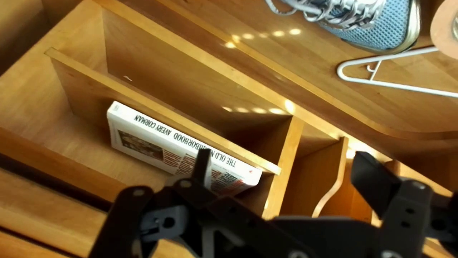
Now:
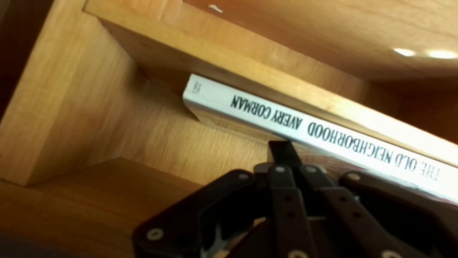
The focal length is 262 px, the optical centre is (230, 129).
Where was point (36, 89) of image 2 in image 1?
[9, 80]
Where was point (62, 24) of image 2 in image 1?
[32, 56]
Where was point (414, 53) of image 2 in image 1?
[231, 109]
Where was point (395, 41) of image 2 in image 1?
[220, 101]
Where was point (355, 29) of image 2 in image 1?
[200, 94]
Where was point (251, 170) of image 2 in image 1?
[138, 182]
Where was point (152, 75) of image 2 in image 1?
[75, 105]
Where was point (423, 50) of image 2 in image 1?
[233, 107]
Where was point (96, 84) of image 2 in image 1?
[39, 90]
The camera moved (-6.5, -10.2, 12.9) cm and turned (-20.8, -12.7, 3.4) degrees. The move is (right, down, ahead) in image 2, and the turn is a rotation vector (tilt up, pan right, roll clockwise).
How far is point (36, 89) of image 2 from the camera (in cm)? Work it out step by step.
Same point in image 1: (9, 80)
Lens distortion: small
With the camera's turn undone = (9, 80) rotated by (20.8, 12.7, -3.4) degrees = (69, -2)
Parallax in y = -2 - 89 = -91 px
Pixels from centre = -2 - 129 = -131 px
Depth = (focal length * move down - pixels from centre * move ahead) / parallax = (262 * (-10.2) - (-131) * 12.9) / (-91) = (-2672.4 - (-1689.9)) / (-91) = -982.5 / (-91) = 10.8 cm
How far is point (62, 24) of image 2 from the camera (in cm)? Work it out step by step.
Same point in image 1: (32, 56)
Lens distortion: small
With the camera's turn undone = (32, 56) rotated by (20.8, 12.7, -3.4) degrees = (81, -32)
Parallax in y = -32 - 24 = -56 px
Pixels from centre = -32 - 129 = -161 px
Depth = (focal length * move down - pixels from centre * move ahead) / parallax = (262 * (-10.2) - (-161) * 12.9) / (-56) = (-2672.4 - (-2076.9)) / (-56) = -595.5 / (-56) = 10.6 cm
